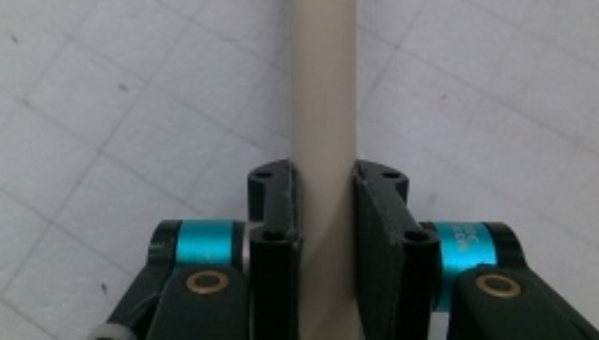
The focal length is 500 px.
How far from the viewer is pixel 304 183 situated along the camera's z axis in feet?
0.31

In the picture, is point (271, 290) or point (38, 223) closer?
point (271, 290)

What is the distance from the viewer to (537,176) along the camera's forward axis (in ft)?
0.38

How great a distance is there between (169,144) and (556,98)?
91 mm

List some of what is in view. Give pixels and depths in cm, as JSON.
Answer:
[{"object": "handle", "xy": [322, 77], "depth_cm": 9.6}]

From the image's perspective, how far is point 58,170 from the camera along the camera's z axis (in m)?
0.11

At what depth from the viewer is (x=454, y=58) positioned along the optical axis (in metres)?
0.12

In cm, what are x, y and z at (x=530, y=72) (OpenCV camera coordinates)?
(5.5, -2.3, 12.1)

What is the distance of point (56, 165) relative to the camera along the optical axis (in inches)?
4.43

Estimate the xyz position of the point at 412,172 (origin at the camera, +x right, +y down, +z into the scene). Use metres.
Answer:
(0.025, 0.001, 0.114)

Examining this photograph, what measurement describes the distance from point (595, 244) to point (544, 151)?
0.02 m

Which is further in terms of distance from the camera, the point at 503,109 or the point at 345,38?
the point at 503,109

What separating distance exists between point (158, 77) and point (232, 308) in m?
0.07

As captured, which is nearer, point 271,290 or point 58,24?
point 271,290

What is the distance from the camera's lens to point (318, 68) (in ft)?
0.32

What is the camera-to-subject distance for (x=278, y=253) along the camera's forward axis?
68 mm

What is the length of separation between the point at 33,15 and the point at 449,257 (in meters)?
0.11

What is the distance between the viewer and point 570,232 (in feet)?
0.37
